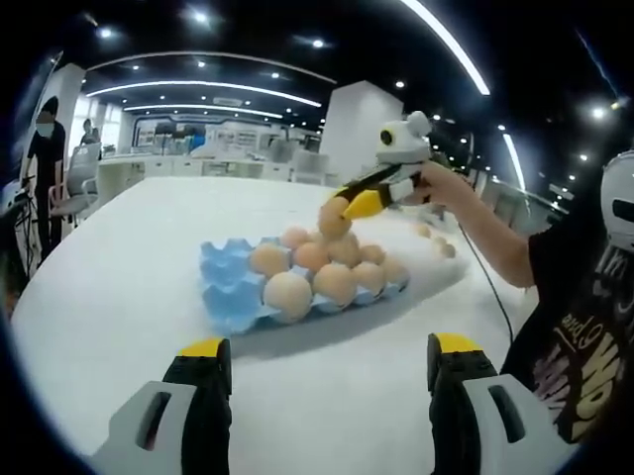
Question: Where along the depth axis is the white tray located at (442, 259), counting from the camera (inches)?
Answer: 14.3 inches

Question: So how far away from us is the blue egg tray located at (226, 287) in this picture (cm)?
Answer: 17.3 centimetres

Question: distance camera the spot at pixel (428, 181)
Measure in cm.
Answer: 30.2 centimetres

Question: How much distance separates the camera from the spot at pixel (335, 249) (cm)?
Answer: 24.6 centimetres

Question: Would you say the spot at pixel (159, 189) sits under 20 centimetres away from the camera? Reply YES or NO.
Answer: NO

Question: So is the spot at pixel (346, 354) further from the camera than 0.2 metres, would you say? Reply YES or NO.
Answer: NO

